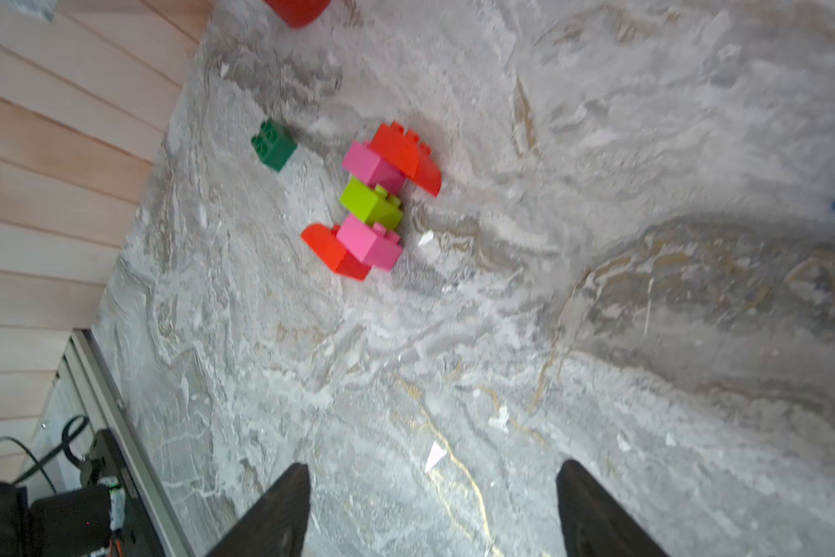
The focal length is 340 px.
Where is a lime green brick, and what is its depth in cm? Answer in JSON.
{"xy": [373, 205], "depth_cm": 22.5}
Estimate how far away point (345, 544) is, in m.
0.232
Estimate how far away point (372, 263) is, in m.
0.230
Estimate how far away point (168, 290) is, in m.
0.411
